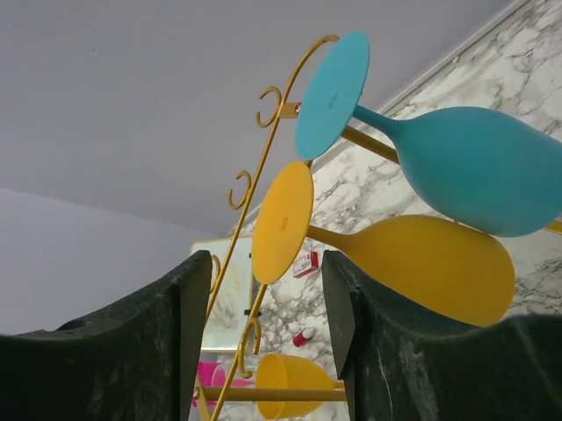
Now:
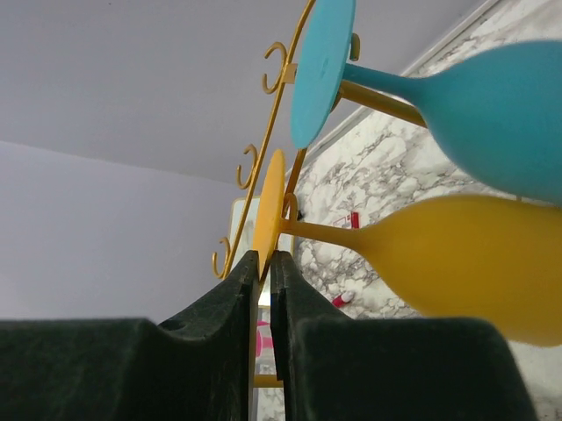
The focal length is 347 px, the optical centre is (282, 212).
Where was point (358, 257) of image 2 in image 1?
[318, 294]
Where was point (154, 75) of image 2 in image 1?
[125, 117]
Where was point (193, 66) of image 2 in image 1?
[166, 111]
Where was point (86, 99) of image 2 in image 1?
[50, 136]
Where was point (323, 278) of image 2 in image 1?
[283, 318]
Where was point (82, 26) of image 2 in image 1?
[62, 67]
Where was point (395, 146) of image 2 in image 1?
[350, 191]
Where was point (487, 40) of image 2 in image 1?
[423, 106]
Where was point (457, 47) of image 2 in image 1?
[399, 110]
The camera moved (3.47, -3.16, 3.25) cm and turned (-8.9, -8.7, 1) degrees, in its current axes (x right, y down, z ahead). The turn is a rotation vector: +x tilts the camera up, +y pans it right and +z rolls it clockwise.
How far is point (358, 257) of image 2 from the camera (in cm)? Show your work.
In image 1: (318, 294)
Lens distortion: small
With the camera's turn undone = (318, 294) rotated by (8.9, 8.7, -1) degrees = (372, 239)
Disparity in y = 239 - 257 = -18 px
Pixels from centre = 239 - 212 = 27 px
Depth = (focal length * move down - pixels from centre * move ahead) / disparity = (347 * (-3.16) - 27 * 3.25) / (-18) = (-1096.52 - 87.75) / (-18) = -1184.27 / (-18) = 65.8 cm
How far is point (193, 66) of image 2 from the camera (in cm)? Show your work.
In image 1: (166, 111)
Lens distortion: small
With the camera's turn undone = (166, 111) rotated by (8.9, 8.7, -1) degrees = (215, 56)
Disparity in x = 215 - 193 = 22 px
Pixels from centre = 215 - 282 = -67 px
Depth = (focal length * move right - pixels from centre * move ahead) / disparity = (347 * 3.47 - (-67) * 3.25) / 22 = (1204.09 - (-217.75)) / 22 = 1421.84 / 22 = 64.6 cm
